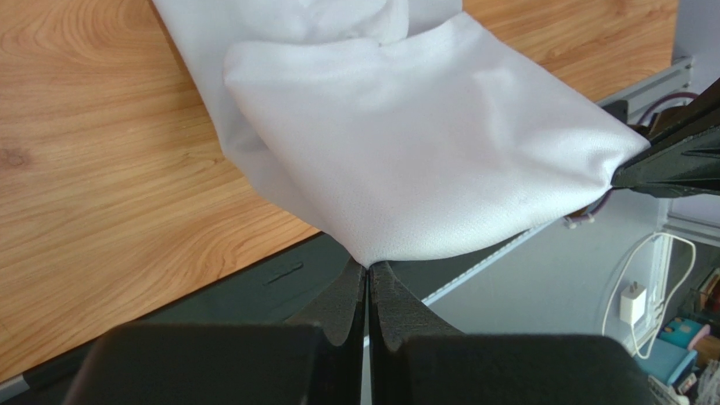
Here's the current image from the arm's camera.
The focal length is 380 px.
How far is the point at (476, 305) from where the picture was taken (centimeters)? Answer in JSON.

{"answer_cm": 43.4}

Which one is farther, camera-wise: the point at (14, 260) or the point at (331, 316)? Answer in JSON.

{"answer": "point at (14, 260)"}

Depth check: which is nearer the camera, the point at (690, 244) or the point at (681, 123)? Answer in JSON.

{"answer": "point at (681, 123)"}

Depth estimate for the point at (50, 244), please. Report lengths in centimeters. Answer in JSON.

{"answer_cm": 21.6}

